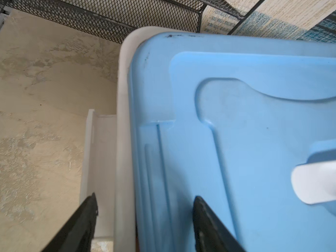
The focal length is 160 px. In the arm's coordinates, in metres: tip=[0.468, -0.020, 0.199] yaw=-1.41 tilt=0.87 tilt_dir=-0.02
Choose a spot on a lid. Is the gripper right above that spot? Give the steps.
Lid: pixel (248, 123)
Spot straight below the gripper: (142, 207)
Error right in the picture: about 0.082 m
Error up in the picture: about 0.051 m
Picture right, in the arm's axes = (cos(yaw), sin(yaw)) = (cos(-1.41), sin(-1.41)) = (0.160, -0.987)
Picture up, in the arm's axes = (-sin(yaw), cos(yaw)) = (0.987, 0.160)
Move = error right * picture right + error up * picture up = 0.082 * (0.160, -0.987) + 0.051 * (0.987, 0.160) = (0.063, -0.073) m
Target = tip + move = (0.468, -0.020) + (0.063, -0.073) = (0.531, -0.093) m
Length of the move = sqrt(0.063^2 + (-0.073)^2) = 0.096 m
Lined up (within 0.02 m)? 0.096 >= 0.02, so no
